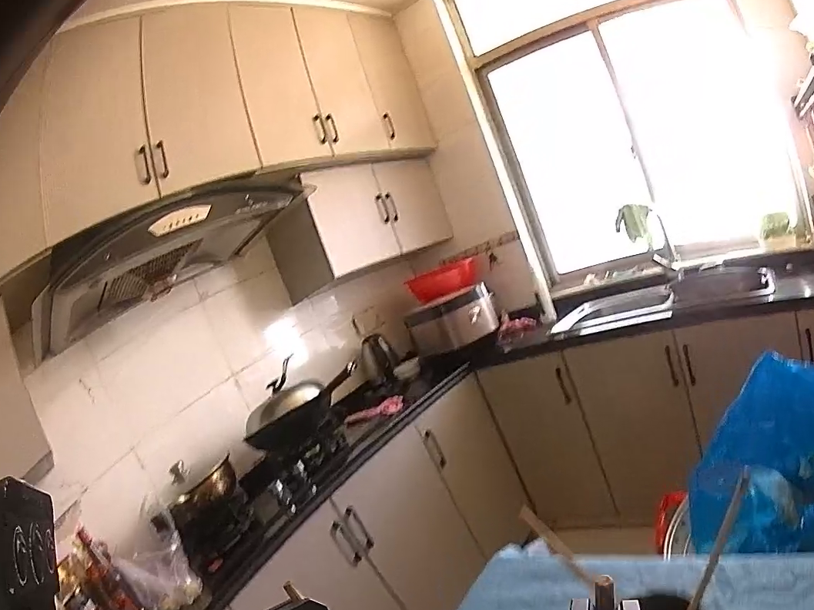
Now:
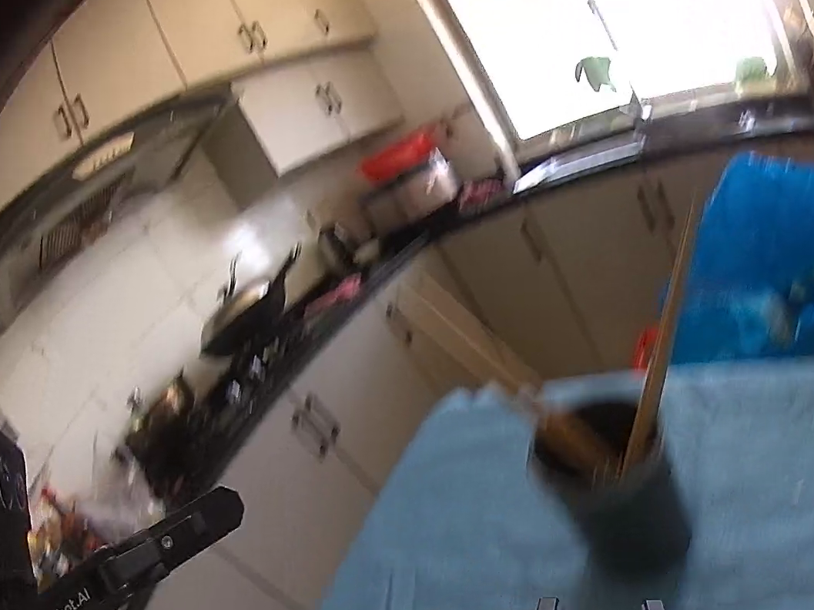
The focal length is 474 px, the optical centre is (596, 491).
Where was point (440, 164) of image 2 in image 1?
[484, 295]
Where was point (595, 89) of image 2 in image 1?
[632, 239]
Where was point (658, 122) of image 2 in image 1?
[687, 275]
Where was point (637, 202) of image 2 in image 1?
[664, 358]
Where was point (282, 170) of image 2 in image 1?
[338, 272]
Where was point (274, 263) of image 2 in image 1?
[320, 365]
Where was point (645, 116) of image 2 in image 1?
[675, 267]
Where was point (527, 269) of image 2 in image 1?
[557, 409]
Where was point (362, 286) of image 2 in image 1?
[404, 405]
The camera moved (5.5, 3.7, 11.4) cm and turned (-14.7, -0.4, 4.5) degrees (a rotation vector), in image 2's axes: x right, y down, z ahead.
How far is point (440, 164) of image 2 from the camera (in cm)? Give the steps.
In image 1: (484, 295)
Lens distortion: too large to triangulate
Depth ~ 120.6 cm
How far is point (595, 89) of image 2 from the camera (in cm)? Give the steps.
In image 1: (632, 239)
Lens distortion: too large to triangulate
Depth ~ 111.4 cm
